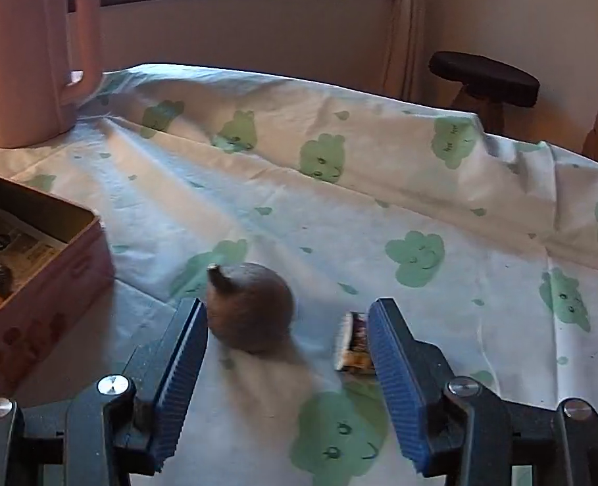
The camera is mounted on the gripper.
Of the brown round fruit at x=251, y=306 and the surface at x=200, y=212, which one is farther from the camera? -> the surface at x=200, y=212
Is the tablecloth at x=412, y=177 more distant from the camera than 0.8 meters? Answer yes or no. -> no
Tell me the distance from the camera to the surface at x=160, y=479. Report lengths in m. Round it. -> about 0.15 meters
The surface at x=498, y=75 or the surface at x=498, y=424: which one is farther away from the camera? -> the surface at x=498, y=75
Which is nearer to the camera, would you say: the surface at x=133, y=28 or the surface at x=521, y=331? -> the surface at x=521, y=331
